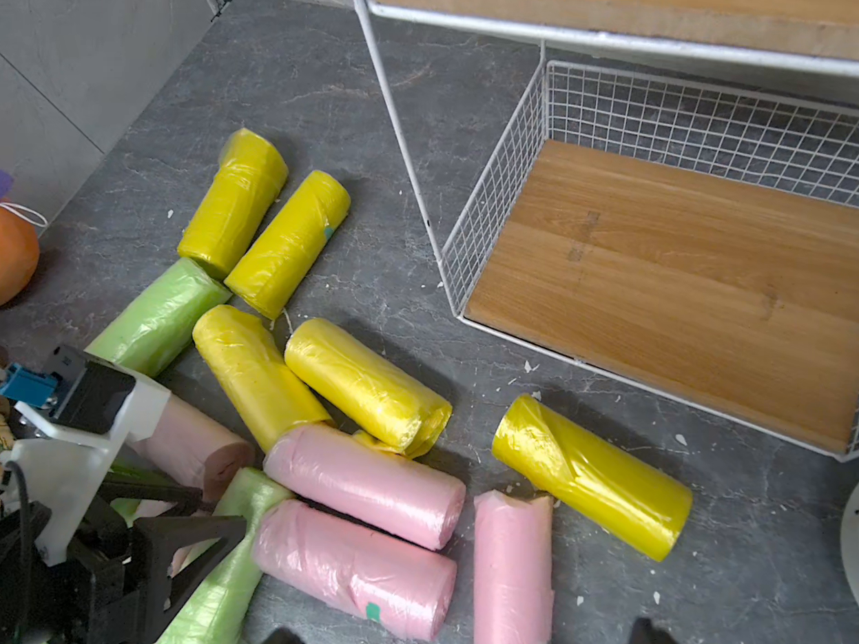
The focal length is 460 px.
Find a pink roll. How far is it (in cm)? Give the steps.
Pixel: (364, 571)
Edges: (258, 534), (448, 606)
Span in the image = sqrt((448 - 258)^2 + (606 - 534)^2) = 203 px
Real span ≈ 13.8 cm
Distance = focal length * real span / span in the image = 460 * 13.8 / 203 = 31.3 cm
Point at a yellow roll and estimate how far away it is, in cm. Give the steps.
Pixel: (575, 465)
Edges: (500, 423), (681, 529)
Span in the image = sqrt((681 - 500)^2 + (529 - 423)^2) = 210 px
Real span ≈ 12.8 cm
Distance = focal length * real span / span in the image = 460 * 12.8 / 210 = 28.0 cm
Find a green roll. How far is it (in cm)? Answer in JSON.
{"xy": [203, 631], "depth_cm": 30.7}
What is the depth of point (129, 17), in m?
0.606
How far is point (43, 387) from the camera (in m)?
0.216
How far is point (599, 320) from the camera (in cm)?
37.3
